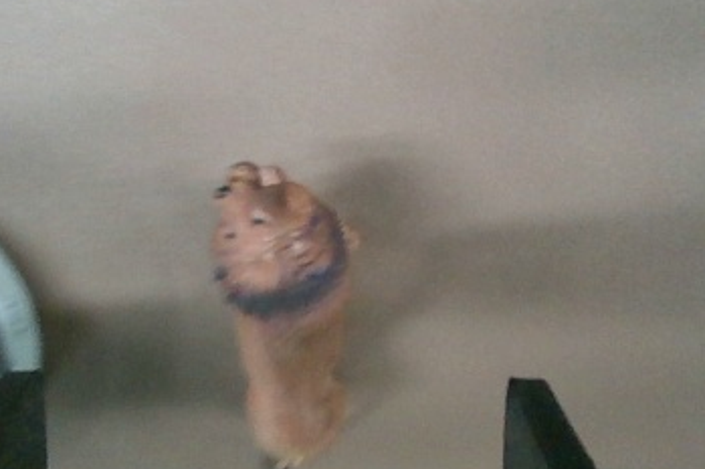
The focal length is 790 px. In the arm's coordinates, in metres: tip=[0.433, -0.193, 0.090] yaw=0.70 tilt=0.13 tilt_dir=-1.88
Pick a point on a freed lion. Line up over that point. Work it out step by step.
Freed lion: pixel (281, 312)
Where the gripper would land: (306, 333)
Gap right in the image ≈ -0.004 m
Gap up in the image ≈ 0.010 m
Image right, in the arm's axes = (cos(yaw), sin(yaw)) = (cos(0.70), sin(0.70)) = (0.765, 0.644)
Image up, in the arm's axes = (-sin(yaw), cos(yaw)) = (-0.644, 0.765)
Move = gap right · image right + gap up · image up = -0.004 · (0.765, 0.644) + 0.010 · (-0.644, 0.765) = (-0.010, 0.005) m
New position = tip + move = (0.433, -0.193) + (-0.010, 0.005) = (0.423, -0.188) m
Distance to move = √((-0.010)² + 0.005²) = 0.011 m
Lined up to begin with (within 0.02 m)? 0.011 < 0.02, so yes
